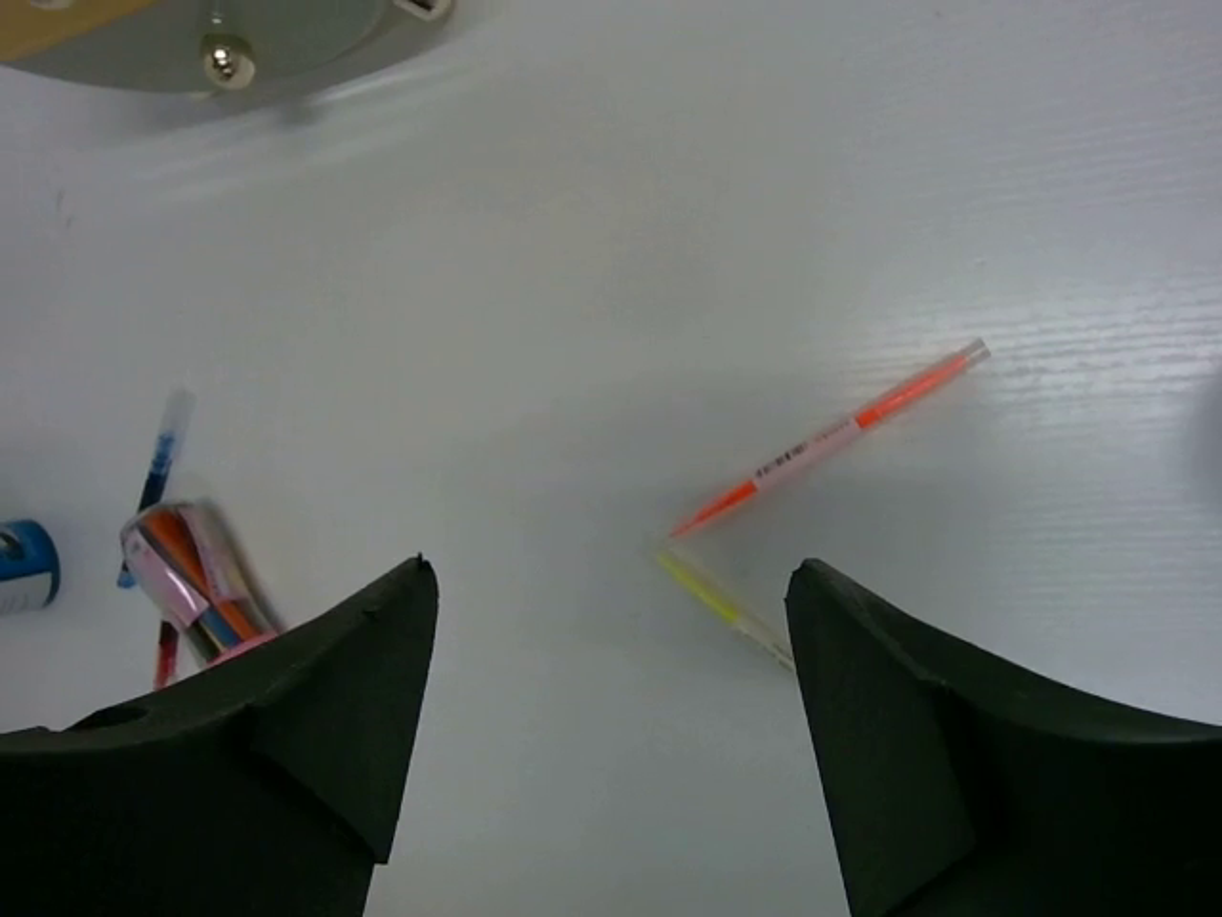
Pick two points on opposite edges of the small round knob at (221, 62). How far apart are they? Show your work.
True span ≈ 2.1 cm
Endpoints: (203, 62), (254, 62)
Span in the image = 254 − 203 = 51 px
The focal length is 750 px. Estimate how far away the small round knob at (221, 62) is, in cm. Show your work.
Distance = focal length × true span ÷ span in the image = 750 × 2.1 ÷ 51 = 30.9 cm
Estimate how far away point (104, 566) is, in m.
0.492
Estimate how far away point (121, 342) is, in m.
0.466
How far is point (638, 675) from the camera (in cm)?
34.5
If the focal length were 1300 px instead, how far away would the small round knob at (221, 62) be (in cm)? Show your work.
Distance = focal length × true span ÷ span in the image = 1300 × 2.1 ÷ 51 = 53.5 cm
